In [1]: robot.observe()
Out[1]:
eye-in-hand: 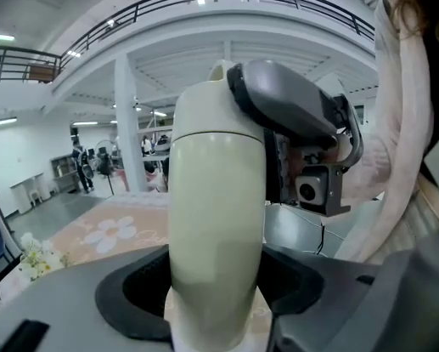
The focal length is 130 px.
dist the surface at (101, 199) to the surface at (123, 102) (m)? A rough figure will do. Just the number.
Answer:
2.1
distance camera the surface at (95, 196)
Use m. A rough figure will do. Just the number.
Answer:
2.3
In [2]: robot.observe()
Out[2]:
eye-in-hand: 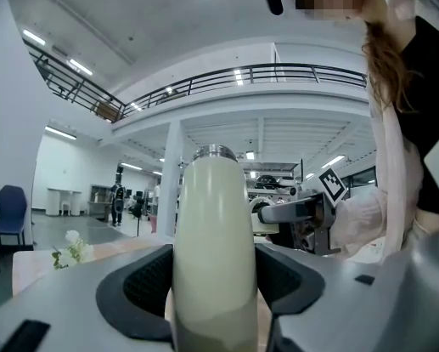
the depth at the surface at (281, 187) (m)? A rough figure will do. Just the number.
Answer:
1.8
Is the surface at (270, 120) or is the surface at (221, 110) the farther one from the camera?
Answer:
surface at (270, 120)
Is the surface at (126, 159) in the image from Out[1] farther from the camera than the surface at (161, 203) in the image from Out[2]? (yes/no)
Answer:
no
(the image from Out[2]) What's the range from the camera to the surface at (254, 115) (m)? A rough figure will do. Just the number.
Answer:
2.1
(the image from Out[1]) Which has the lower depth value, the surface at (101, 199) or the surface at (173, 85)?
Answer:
surface at (101, 199)
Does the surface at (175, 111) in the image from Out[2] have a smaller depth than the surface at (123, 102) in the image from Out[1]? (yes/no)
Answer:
no
